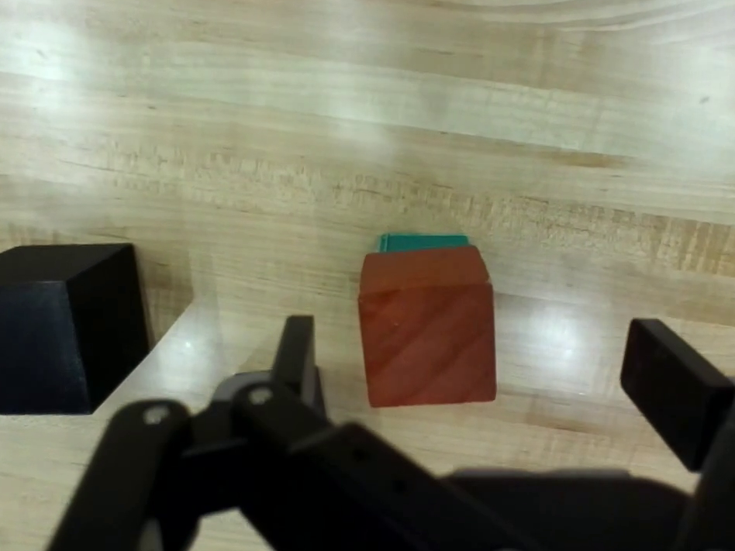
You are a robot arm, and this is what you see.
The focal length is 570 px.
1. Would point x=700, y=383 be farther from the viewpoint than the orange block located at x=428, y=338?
no
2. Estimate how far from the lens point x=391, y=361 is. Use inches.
Approximately 8.2 inches.
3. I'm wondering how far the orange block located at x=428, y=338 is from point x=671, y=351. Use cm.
8.4 centimetres
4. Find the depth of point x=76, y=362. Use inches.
Its depth is about 10.1 inches.
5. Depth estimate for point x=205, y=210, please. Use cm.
30.2 centimetres, roughly.
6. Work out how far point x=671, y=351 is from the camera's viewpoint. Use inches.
Roughly 5.4 inches from the viewpoint.
